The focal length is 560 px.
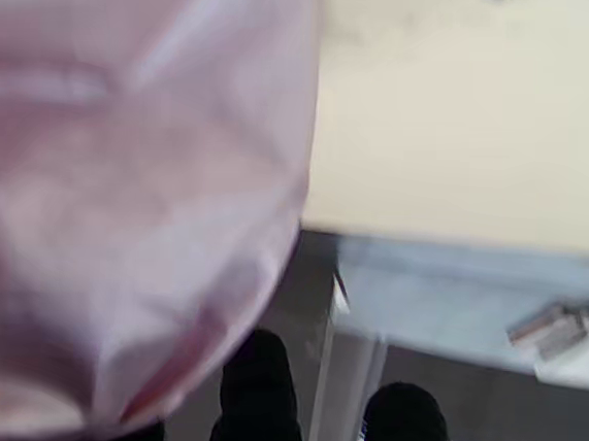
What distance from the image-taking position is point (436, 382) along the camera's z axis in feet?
1.420

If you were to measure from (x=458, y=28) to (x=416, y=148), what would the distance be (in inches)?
3.95

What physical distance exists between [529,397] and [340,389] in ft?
0.385

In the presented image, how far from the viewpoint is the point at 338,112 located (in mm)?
290

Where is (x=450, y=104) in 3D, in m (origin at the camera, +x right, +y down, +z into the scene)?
(0.066, -0.052, 0.273)

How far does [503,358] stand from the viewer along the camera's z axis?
0.431m

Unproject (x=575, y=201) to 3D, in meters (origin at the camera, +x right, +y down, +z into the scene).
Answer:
(0.145, -0.012, 0.349)

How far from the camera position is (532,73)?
24.4 centimetres

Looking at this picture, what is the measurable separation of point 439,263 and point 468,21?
25.9cm

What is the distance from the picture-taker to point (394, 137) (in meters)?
0.309

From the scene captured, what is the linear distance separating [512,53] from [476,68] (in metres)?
0.015

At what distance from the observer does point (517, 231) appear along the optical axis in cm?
40.5

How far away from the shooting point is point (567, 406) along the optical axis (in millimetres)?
420

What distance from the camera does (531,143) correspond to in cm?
29.6

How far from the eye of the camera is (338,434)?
426 mm

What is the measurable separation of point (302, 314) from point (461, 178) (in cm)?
17.1

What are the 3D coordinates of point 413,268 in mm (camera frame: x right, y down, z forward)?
(82, 34, 455)
